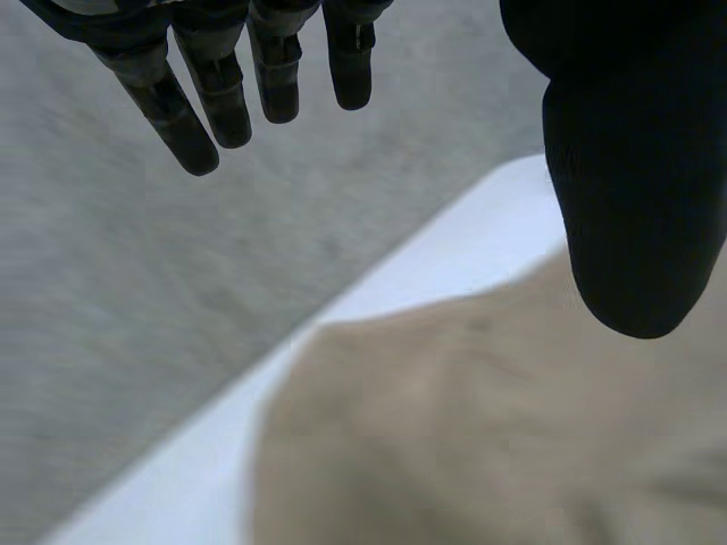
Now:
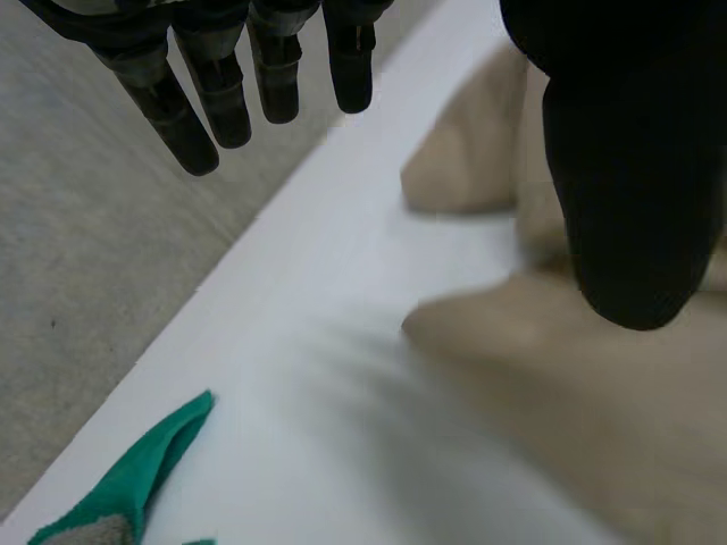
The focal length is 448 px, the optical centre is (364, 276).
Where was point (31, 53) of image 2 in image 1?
[107, 187]
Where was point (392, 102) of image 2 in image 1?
[426, 267]
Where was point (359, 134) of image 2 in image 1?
[389, 292]
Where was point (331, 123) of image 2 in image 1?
[366, 272]
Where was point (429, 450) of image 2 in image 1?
out of view
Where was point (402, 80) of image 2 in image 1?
[440, 245]
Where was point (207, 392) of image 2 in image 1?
out of view
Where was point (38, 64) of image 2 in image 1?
[109, 195]
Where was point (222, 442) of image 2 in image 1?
out of view
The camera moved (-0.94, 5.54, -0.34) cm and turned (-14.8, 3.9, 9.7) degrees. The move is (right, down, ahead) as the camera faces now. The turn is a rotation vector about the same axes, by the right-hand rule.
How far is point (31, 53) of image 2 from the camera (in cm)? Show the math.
In image 1: (107, 187)
Lens distortion: small
With the camera's turn undone = (107, 187) rotated by (14.8, -3.9, -9.7) degrees = (18, 106)
Shift in y = 106 - 53 = 53 px
Pixels from centre = 106 - 276 = -170 px
Depth = (focal length * move down - pixels from centre * move ahead) / shift = (448 * 5.54 - (-170) * (-0.34)) / 53 = (2481.92 - 57.8) / 53 = 2424.12 / 53 = 45.7 cm
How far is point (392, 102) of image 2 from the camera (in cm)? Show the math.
In image 1: (426, 267)
Lens distortion: small
With the camera's turn undone = (426, 267) rotated by (14.8, -3.9, -9.7) degrees = (385, 141)
Shift in y = 141 - 102 = 39 px
Pixels from centre = 141 - 276 = -135 px
Depth = (focal length * move down - pixels from centre * move ahead) / shift = (448 * 5.54 - (-135) * (-0.34)) / 39 = (2481.92 - 45.9) / 39 = 2436.02 / 39 = 62.5 cm
